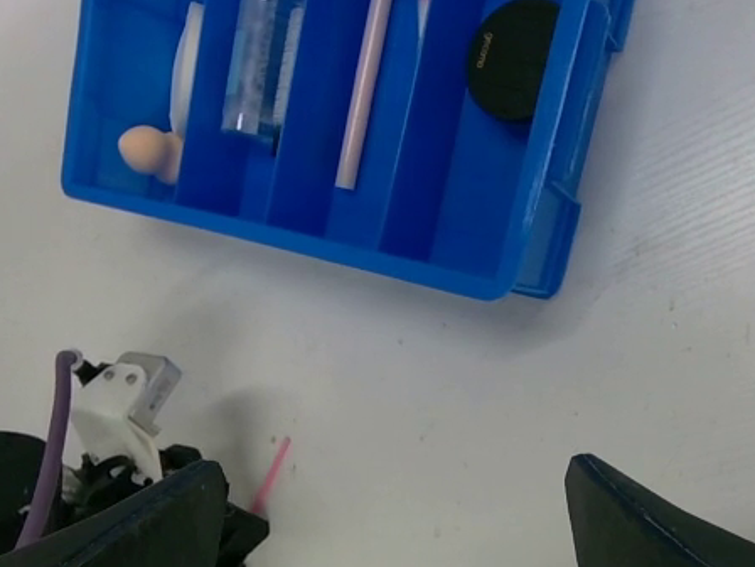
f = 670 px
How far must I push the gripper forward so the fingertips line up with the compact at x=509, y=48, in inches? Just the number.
10.8
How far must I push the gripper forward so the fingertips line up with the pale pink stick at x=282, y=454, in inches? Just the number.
7.4
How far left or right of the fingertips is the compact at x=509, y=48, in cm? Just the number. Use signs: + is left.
-5.5
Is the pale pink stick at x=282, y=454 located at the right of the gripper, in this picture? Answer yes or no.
No.
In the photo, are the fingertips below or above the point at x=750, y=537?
Above.
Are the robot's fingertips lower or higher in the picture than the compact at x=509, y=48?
Lower.
